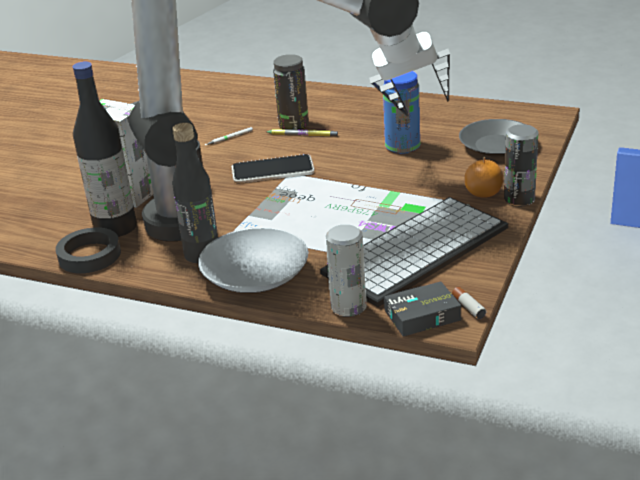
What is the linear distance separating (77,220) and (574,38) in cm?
344.2

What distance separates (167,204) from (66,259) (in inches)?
7.43

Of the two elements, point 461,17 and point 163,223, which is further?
point 461,17

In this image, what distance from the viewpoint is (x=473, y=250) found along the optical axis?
5.386 feet

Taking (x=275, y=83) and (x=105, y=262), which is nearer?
(x=105, y=262)

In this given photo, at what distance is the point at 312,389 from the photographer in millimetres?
2762

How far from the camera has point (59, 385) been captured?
9.353 feet

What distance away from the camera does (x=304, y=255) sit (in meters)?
1.611

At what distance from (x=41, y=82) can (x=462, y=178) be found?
1.069m

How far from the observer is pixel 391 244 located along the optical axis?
164.6 centimetres

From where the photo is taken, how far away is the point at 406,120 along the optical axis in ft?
6.221

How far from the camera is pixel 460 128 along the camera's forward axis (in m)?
2.012

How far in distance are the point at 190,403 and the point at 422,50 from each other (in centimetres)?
138.2

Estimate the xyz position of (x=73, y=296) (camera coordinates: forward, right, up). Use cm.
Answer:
(321.8, -77.6, -17.8)

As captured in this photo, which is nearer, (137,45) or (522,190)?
(137,45)

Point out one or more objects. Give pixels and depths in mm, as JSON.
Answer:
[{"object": "battery", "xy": [469, 303], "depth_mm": 1494}, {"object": "pen", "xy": [303, 133], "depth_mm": 2027}]

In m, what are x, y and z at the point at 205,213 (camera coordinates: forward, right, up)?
(1.623, -0.182, 0.042)

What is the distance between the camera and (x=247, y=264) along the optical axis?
64.79 inches
